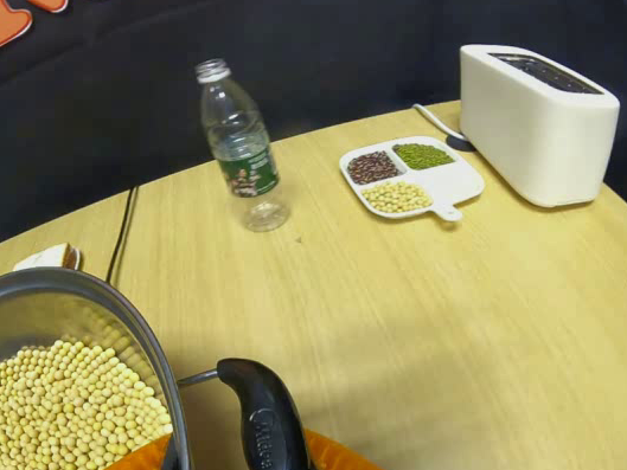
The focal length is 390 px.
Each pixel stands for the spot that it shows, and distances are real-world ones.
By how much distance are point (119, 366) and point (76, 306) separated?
4.9 cm

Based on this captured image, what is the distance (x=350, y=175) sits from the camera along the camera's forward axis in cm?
32.3

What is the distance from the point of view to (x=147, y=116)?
0.514 metres

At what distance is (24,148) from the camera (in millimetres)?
472

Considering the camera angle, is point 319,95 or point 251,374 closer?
point 251,374

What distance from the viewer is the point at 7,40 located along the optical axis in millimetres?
341

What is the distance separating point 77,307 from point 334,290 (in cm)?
15.7

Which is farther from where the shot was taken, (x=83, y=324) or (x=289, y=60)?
(x=289, y=60)

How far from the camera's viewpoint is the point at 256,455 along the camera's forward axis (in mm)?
103

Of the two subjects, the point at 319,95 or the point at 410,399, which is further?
the point at 319,95

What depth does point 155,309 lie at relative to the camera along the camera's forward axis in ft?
0.813

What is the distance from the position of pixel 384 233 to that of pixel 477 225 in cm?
7.1

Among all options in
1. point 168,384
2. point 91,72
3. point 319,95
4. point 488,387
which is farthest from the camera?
point 319,95

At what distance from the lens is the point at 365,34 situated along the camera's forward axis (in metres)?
0.509

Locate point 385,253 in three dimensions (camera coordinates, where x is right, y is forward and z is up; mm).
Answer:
(50, 258, -14)

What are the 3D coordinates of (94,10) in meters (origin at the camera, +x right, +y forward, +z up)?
(-0.263, 0.367, 0.359)

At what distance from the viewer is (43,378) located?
0.187 meters

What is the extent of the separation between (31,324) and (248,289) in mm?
153

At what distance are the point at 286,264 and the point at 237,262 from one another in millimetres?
37

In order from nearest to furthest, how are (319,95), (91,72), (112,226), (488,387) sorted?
(488,387)
(112,226)
(91,72)
(319,95)

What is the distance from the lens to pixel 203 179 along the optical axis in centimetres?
37.2

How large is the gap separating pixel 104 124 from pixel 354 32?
41.2 centimetres

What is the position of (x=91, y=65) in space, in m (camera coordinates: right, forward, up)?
(-0.291, 0.426, 0.285)
